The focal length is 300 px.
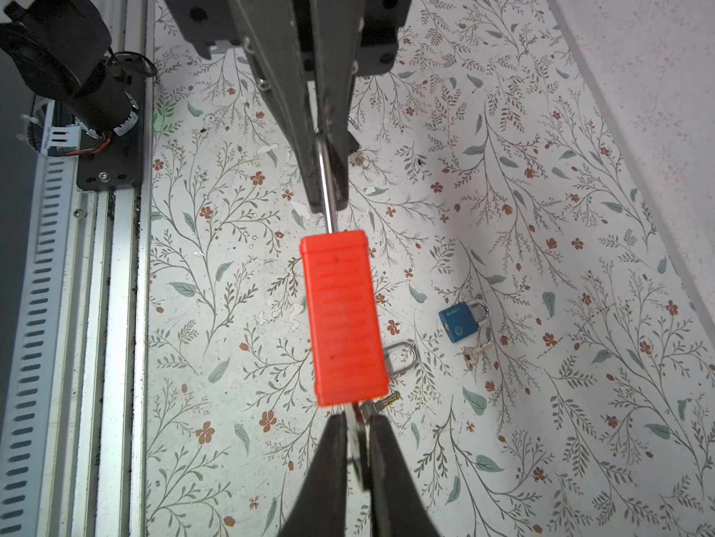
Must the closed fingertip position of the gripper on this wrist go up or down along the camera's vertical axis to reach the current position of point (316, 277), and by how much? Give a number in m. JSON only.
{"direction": "up", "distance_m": 0.045}

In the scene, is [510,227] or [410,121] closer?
[510,227]

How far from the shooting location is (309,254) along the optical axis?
9.0cm

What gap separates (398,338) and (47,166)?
482mm

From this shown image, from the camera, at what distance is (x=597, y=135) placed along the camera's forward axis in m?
0.486

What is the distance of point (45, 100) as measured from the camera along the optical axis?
0.402 metres

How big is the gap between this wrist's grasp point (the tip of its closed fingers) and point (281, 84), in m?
0.109

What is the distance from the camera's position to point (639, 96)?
485mm

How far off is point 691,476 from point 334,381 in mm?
520

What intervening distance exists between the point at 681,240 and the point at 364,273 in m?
0.609

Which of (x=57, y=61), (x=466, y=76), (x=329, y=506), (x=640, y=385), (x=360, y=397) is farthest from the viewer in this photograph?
(x=466, y=76)

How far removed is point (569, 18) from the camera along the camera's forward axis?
1.882 ft

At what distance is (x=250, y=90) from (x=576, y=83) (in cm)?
54.8

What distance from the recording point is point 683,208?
45.4 cm

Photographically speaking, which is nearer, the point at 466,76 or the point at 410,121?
the point at 410,121

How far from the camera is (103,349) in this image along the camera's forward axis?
0.336m

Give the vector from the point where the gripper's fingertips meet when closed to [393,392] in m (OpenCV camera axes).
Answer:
(0.041, 0.084, 0.251)

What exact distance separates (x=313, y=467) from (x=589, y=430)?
42.4cm

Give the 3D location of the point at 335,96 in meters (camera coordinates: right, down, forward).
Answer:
(-0.008, -0.057, 0.104)

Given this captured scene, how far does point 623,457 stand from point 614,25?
0.627m

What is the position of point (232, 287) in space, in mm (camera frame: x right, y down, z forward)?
(-150, 20, 362)

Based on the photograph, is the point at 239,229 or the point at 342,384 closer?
the point at 342,384

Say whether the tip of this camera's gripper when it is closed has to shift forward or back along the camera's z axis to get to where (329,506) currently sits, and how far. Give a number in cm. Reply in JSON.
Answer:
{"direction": "back", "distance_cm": 3.3}

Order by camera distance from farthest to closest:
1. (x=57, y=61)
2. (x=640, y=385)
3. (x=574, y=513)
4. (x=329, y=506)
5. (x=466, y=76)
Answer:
(x=466, y=76) → (x=640, y=385) → (x=574, y=513) → (x=57, y=61) → (x=329, y=506)

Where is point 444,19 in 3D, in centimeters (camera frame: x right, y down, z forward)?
(15.6, -41.5, 52.4)

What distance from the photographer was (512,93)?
1.613ft

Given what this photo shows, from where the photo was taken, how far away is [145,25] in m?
0.457
